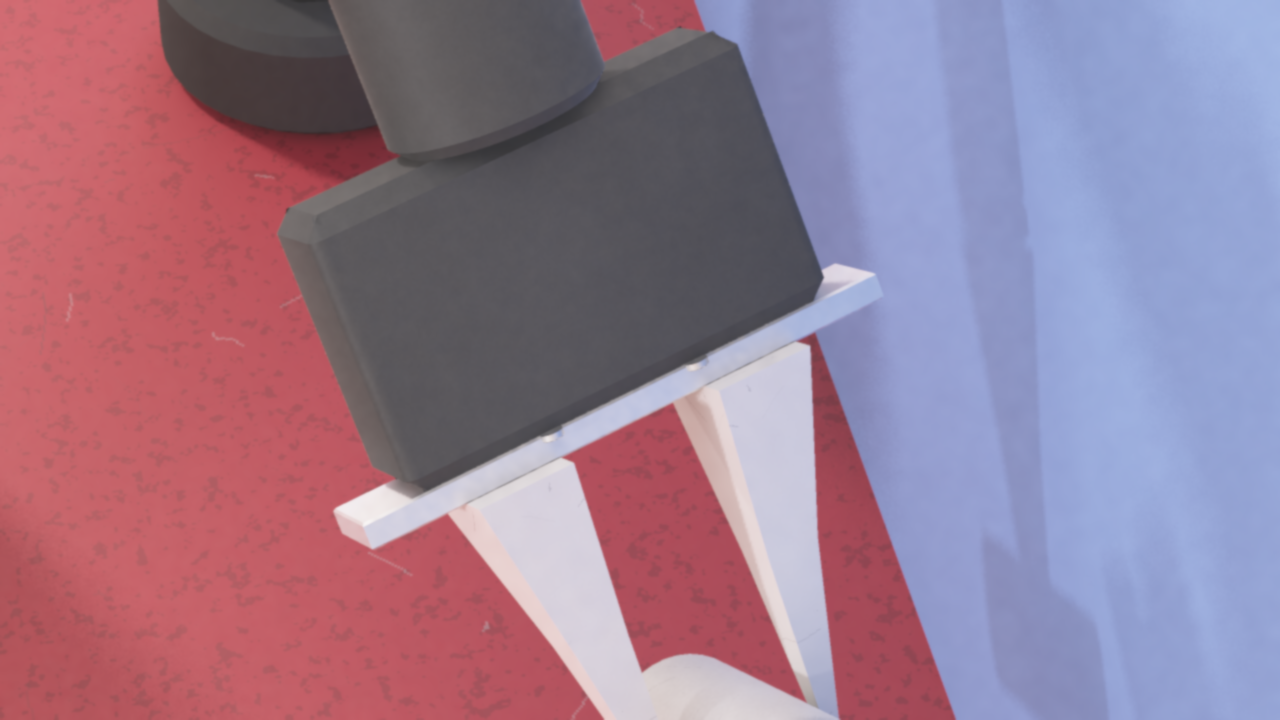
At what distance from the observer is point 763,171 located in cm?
84.6

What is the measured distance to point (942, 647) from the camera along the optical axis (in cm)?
102.3

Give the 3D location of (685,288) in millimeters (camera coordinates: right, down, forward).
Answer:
(9, -14, 843)

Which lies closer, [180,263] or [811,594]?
[811,594]

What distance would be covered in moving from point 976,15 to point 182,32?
0.335 meters

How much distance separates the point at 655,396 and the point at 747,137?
0.182 ft

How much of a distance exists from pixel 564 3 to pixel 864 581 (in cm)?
27.4

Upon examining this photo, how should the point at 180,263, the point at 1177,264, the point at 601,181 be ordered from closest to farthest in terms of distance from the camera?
1. the point at 1177,264
2. the point at 601,181
3. the point at 180,263

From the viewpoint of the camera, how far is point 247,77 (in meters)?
1.163

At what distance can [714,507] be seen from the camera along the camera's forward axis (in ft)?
3.515

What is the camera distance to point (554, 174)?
2.719 feet

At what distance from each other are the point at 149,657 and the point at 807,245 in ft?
0.843

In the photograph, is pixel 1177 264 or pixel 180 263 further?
pixel 180 263

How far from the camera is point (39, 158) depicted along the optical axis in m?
1.169

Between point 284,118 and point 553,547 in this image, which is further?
point 284,118

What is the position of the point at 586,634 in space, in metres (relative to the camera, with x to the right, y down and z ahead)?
(-0.011, 0.056, 0.849)

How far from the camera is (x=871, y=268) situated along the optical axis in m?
1.040

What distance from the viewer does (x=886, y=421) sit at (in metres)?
1.049

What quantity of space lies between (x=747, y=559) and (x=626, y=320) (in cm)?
6.7

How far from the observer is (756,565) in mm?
872

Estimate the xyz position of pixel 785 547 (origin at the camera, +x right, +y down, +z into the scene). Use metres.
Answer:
(0.030, 0.039, 0.864)

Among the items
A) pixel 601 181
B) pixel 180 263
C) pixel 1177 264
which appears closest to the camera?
pixel 1177 264

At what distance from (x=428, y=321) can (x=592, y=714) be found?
0.723 feet
